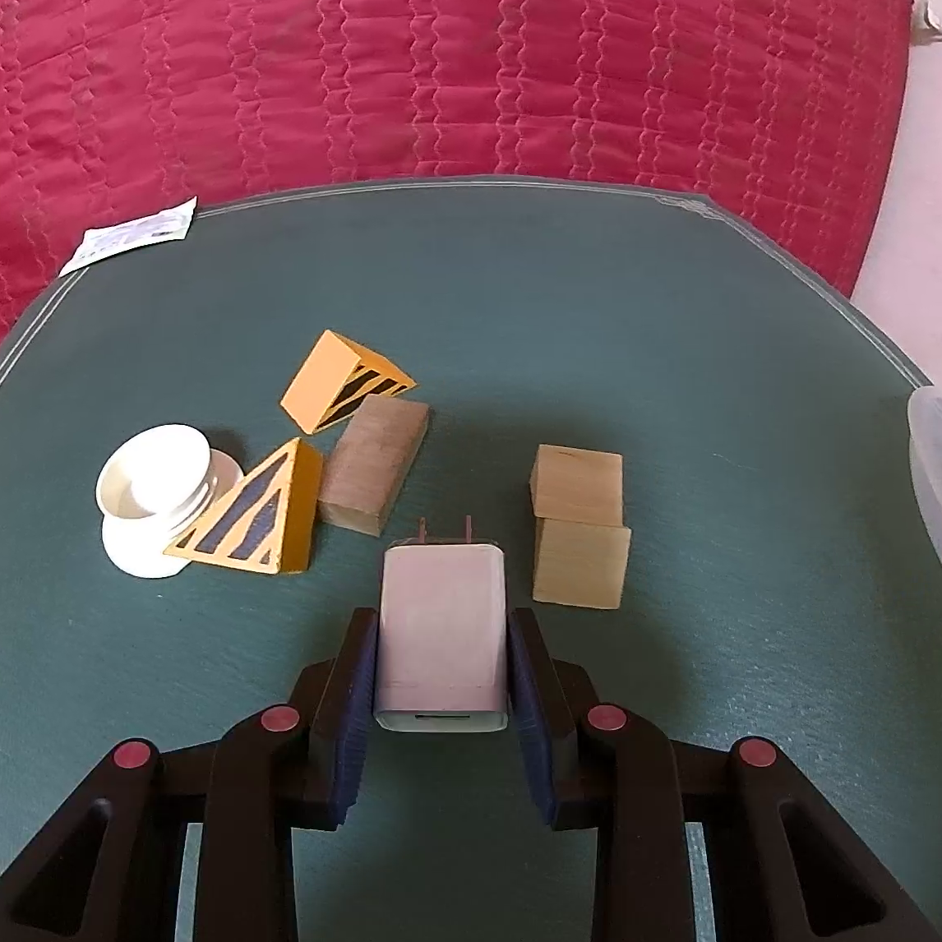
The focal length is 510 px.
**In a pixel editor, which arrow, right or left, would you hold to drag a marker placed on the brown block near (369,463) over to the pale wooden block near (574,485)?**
right

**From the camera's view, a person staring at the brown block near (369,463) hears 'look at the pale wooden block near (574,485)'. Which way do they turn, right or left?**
right

